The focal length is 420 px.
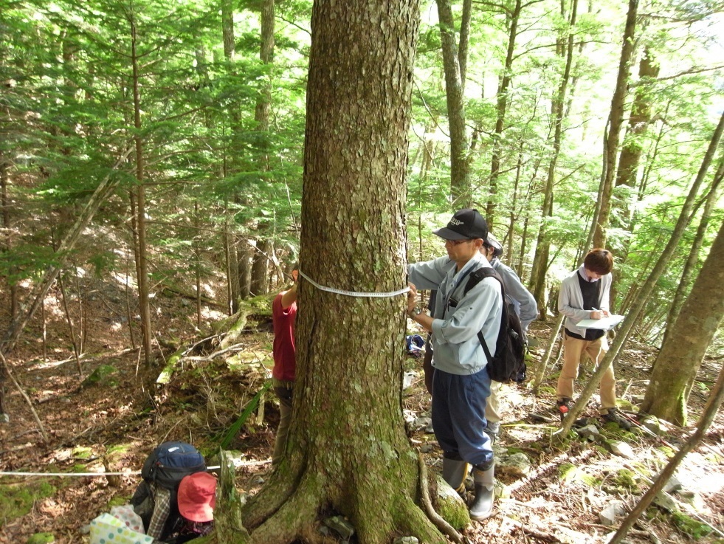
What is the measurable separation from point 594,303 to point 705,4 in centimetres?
389

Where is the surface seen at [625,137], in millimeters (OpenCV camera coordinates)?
(4998, -2548, 7910)

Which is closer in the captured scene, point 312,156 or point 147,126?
point 312,156

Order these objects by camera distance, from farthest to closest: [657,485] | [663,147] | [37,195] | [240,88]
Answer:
[663,147] > [37,195] > [240,88] > [657,485]

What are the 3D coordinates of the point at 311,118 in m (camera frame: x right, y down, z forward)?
(-0.30, -0.91, 2.47)

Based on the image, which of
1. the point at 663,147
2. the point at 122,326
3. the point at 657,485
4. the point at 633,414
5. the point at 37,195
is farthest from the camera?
the point at 122,326

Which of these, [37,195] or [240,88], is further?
[37,195]

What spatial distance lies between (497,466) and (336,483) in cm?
186

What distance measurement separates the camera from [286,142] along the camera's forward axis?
7.25 metres

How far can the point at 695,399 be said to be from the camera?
642 centimetres

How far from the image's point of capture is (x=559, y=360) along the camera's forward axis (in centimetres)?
780

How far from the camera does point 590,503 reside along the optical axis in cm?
338

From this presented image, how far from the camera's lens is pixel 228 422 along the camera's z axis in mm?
5492

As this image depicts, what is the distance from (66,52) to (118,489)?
6.69m

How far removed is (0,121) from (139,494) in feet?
21.4

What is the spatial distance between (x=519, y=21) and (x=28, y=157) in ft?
38.2

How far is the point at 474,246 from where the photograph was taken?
305cm

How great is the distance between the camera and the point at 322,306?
8.43 ft

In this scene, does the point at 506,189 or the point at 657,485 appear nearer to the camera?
the point at 657,485

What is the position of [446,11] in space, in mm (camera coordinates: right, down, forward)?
(1418, -4390, 7027)

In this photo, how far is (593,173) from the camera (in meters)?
10.2

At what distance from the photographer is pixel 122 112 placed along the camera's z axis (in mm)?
6793

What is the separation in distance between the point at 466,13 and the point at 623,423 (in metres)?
7.05
